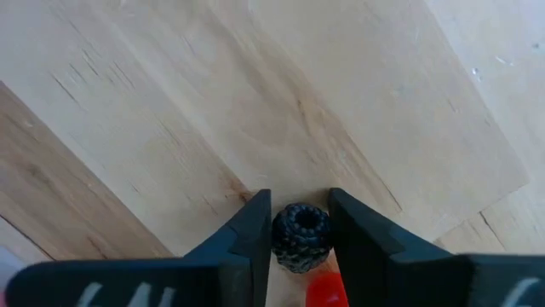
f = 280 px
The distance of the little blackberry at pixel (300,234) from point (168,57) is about 74 millimetres.
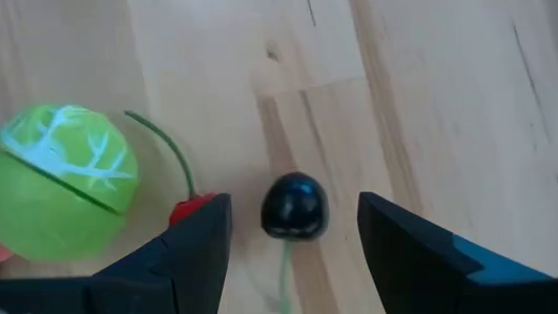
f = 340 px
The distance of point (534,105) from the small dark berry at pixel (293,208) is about 113 millimetres.
